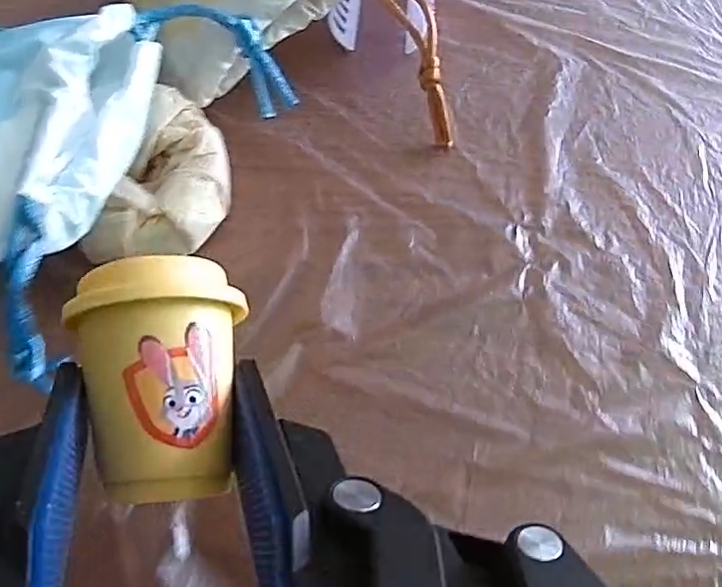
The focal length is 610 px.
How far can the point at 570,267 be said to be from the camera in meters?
0.184

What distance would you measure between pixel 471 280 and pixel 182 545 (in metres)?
0.108

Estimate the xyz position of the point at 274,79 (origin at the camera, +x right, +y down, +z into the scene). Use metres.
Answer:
(-0.025, -0.066, 0.182)

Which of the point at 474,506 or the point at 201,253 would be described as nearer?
the point at 474,506

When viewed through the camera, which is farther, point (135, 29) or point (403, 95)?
point (403, 95)

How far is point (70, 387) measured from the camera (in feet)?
0.330

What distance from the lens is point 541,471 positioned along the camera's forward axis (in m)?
0.155

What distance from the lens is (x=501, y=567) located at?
7.9 centimetres

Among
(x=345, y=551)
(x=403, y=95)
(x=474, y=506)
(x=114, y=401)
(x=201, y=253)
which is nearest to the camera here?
(x=345, y=551)

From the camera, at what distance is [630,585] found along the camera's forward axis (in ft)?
0.461

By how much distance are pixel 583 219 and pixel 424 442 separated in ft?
0.293

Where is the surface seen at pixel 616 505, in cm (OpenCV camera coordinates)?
(7.3, 5.6, 15.1)

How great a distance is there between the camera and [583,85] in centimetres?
22.2

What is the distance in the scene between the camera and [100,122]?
14.4cm

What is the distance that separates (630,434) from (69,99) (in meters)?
0.176

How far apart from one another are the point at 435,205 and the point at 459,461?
0.261 ft

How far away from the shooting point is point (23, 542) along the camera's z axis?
67 millimetres

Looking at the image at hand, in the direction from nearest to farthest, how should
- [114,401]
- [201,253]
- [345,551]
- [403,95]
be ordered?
[345,551] → [114,401] → [201,253] → [403,95]

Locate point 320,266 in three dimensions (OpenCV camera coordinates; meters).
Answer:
(-0.012, -0.008, 0.183)

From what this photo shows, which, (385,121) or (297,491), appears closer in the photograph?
(297,491)

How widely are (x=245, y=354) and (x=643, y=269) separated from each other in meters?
0.128

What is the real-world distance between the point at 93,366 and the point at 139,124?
0.084 meters

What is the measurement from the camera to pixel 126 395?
100 millimetres
